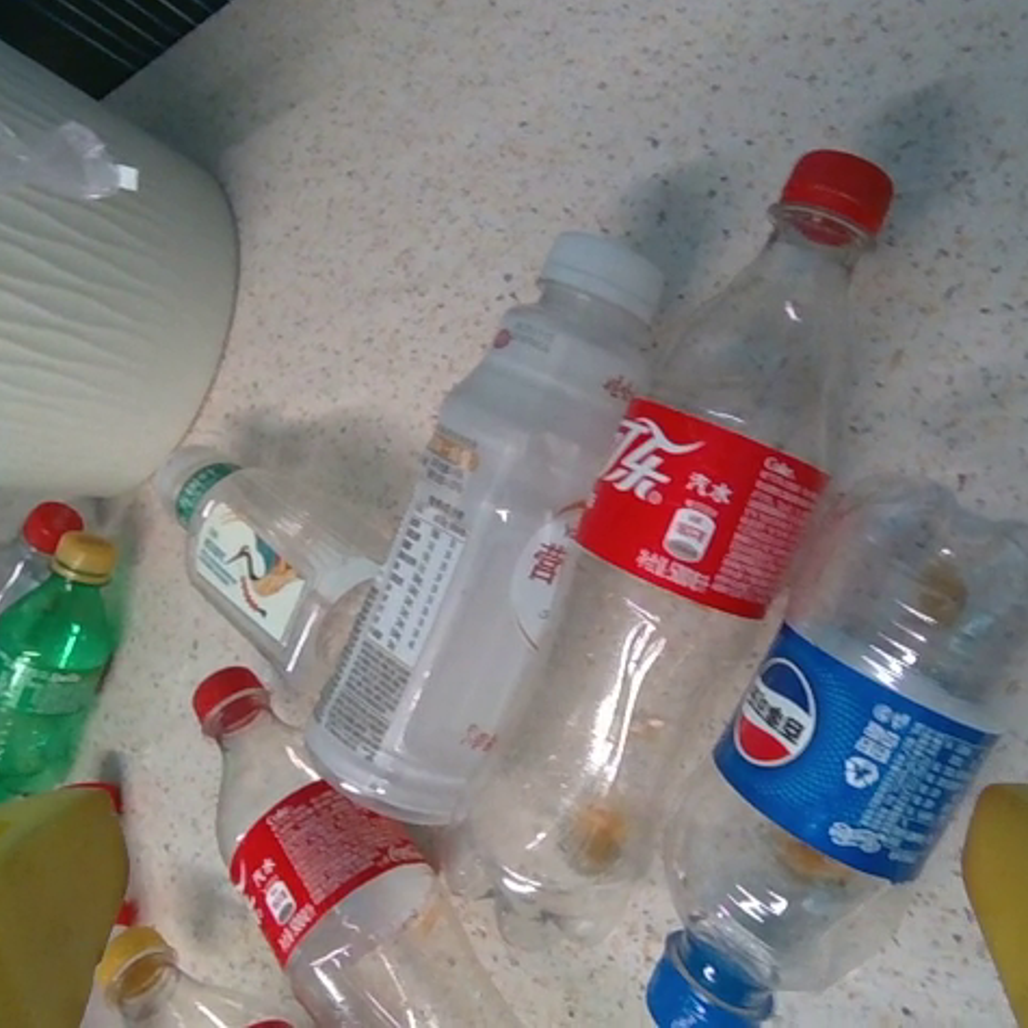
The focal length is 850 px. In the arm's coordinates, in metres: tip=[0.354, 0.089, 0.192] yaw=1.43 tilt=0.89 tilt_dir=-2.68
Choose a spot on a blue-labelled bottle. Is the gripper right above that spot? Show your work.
Blue-labelled bottle: at (860, 734)
Going straight down, the gripper lands at: (854, 771)
Gap right in the picture ≈ 0.002 m
Gap up in the picture ≈ 0.008 m
Picture right, in the arm's axes = (cos(yaw), sin(yaw)) = (cos(1.43), sin(1.43)) = (0.140, 0.990)
Picture up, in the arm's axes = (-sin(yaw), cos(yaw)) = (-0.990, 0.140)
Move = gap right * picture right + gap up * picture up = 0.002 * (0.140, 0.990) + 0.008 * (-0.990, 0.140) = (-0.008, 0.003) m
Target = tip + move = (0.354, 0.089) + (-0.008, 0.003) = (0.346, 0.092) m
Distance to move = sqrt((-0.008)^2 + 0.003^2) = 0.009 m
Lined up (within 0.02 m)? 0.009 < 0.02, so yes
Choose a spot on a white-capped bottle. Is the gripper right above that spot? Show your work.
White-capped bottle: at (436, 659)
Going straight down, the gripper lands at: (854, 771)
Gap right in the picture ≈ -0.126 m
Gap up in the picture ≈ 0.031 m
Picture right, in the arm's axes = (cos(yaw), sin(yaw)) = (cos(1.43), sin(1.43)) = (0.140, 0.990)
Picture up, in the arm's axes = (-sin(yaw), cos(yaw)) = (-0.990, 0.140)
Move = gap right * picture right + gap up * picture up = -0.126 * (0.140, 0.990) + 0.031 * (-0.990, 0.140) = (-0.048, -0.120) m
Target = tip + move = (0.354, 0.089) + (-0.048, -0.120) = (0.306, -0.031) m
Distance to move = sqrt((-0.048)^2 + (-0.120)^2) = 0.129 m
Lined up (within 0.02 m)? 0.129 >= 0.02, so no
